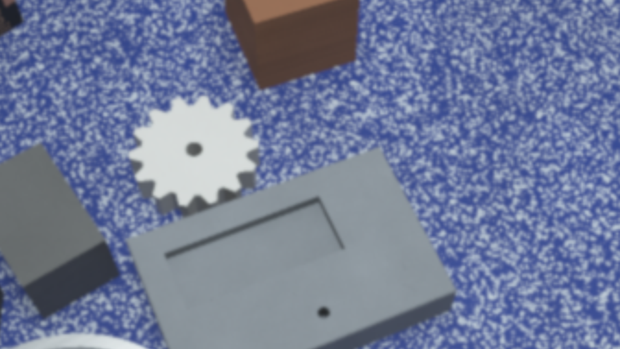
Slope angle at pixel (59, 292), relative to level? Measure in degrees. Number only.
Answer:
90
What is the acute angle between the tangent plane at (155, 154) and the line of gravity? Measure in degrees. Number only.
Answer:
90
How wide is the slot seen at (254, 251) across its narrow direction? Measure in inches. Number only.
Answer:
0.9
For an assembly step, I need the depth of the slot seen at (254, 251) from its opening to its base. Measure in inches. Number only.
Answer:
0.2
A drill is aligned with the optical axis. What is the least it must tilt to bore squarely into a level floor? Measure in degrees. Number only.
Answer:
31
